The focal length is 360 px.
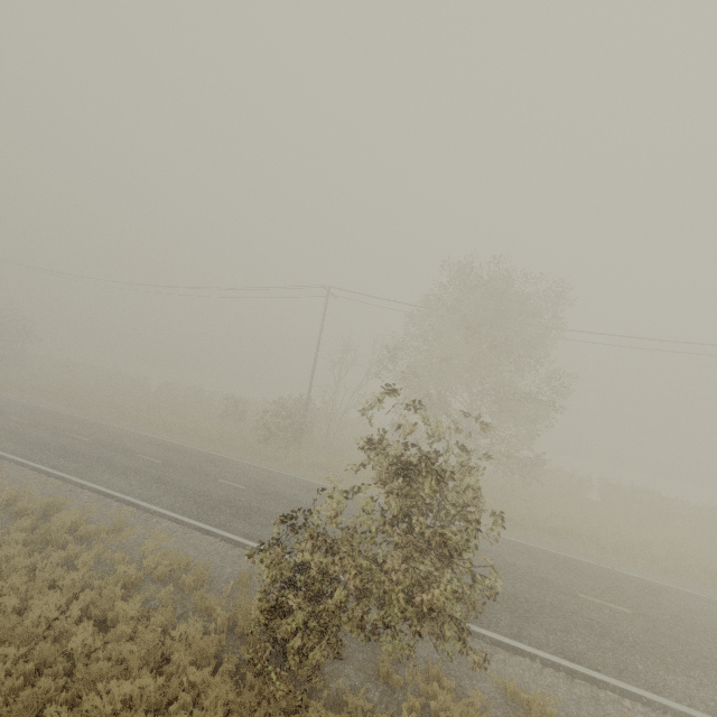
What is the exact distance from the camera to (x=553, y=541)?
55.4ft

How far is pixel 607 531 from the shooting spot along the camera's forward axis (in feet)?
62.3

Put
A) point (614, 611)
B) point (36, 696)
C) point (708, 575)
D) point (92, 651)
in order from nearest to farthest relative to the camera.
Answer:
point (36, 696), point (92, 651), point (614, 611), point (708, 575)

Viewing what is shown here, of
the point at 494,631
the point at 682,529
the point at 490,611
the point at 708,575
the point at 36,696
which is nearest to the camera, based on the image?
the point at 36,696

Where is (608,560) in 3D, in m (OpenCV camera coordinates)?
(11.05, 8.93, 15.83)

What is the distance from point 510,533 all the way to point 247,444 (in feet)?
56.7

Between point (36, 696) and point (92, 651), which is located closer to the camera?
point (36, 696)

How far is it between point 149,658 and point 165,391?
1377 inches

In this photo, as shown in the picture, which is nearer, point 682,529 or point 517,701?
point 517,701

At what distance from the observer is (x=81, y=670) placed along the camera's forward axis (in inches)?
255

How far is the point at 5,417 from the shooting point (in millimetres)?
21156

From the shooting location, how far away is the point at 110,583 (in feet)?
29.0

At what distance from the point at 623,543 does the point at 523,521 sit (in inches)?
177

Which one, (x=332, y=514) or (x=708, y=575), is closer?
(x=332, y=514)

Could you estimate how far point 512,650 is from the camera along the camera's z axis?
9203mm

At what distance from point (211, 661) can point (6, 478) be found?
42.3ft

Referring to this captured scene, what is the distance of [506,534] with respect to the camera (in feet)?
55.1

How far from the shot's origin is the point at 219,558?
36.8 feet

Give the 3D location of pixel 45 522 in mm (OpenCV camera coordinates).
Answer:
(-10072, 5279, 11531)
